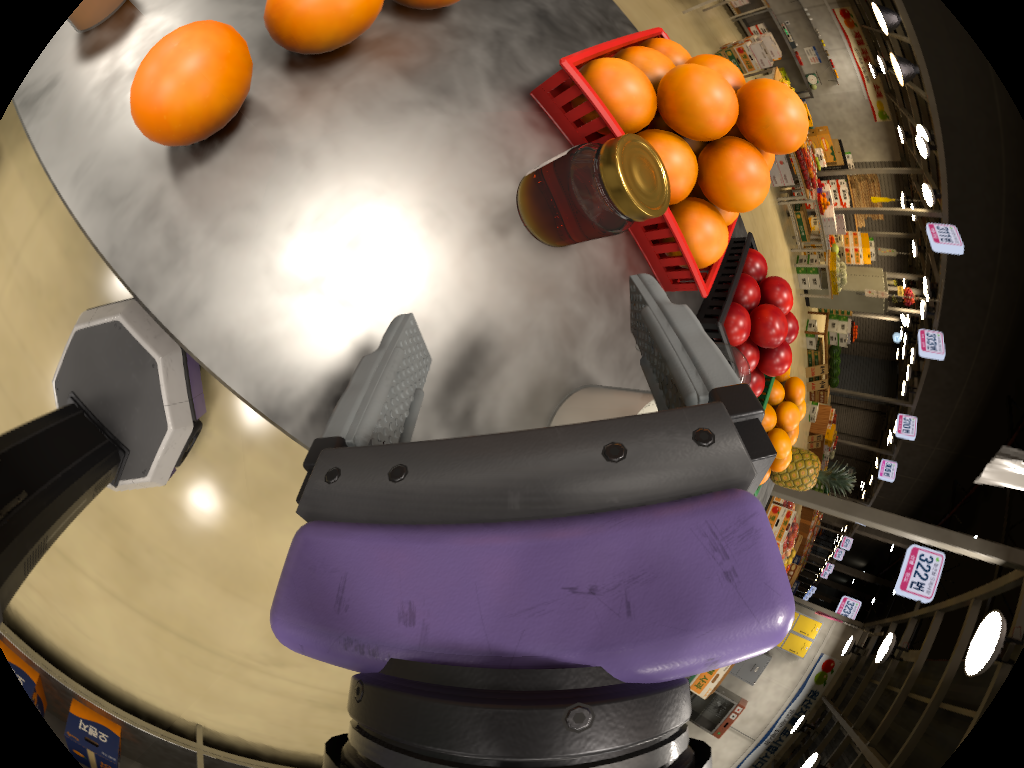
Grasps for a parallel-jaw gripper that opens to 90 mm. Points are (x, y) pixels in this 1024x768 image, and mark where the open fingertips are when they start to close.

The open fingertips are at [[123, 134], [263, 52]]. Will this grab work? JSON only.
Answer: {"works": true}

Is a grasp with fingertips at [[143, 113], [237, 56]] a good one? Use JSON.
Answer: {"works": false, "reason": "slips"}

